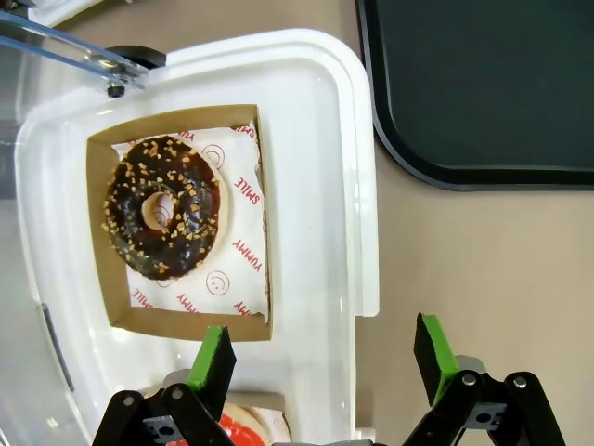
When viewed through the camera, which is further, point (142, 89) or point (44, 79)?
point (44, 79)

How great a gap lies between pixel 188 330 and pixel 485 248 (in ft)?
0.70

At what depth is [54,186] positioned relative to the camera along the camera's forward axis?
25.0cm

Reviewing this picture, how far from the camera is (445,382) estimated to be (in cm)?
9.3

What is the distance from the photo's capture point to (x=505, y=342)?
0.700ft

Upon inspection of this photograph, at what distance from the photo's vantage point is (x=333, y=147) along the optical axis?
204mm

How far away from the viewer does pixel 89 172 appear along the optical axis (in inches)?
8.14

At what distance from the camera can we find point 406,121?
20.1 centimetres

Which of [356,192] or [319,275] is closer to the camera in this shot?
[356,192]

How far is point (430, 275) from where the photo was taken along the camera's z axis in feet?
0.70

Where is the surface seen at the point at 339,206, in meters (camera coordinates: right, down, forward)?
(0.027, -0.013, 0.210)

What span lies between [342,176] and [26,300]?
300mm

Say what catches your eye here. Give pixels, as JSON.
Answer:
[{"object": "chocolate donut", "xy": [161, 205]}]

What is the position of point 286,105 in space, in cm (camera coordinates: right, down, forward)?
(-0.7, -7.8, 20.5)

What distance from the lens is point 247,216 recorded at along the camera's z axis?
0.22 m

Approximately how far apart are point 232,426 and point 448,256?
19.9 cm

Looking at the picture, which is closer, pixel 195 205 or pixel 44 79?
pixel 195 205

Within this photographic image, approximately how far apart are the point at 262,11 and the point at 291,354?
24.9cm
